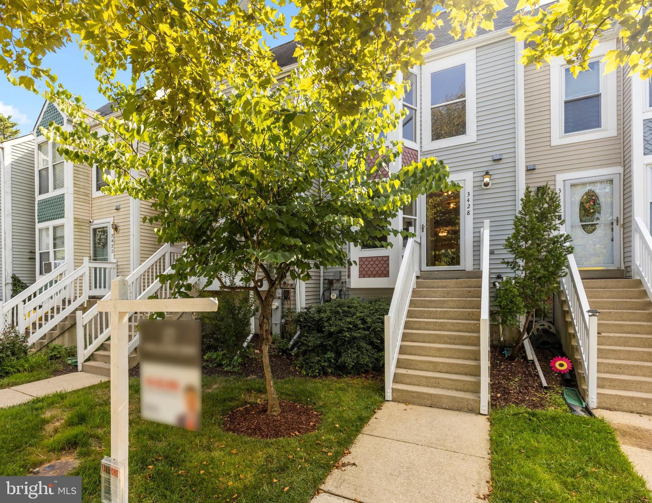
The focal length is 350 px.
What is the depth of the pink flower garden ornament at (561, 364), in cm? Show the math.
Opposite edges: (549, 364), (572, 364)
Physical size ≈ 34.3 cm
Size in pixels = 572 - 549 = 23 px
Depth = focal length * physical size / size in pixels = 350 * 34.3 / 23 = 522.0 cm
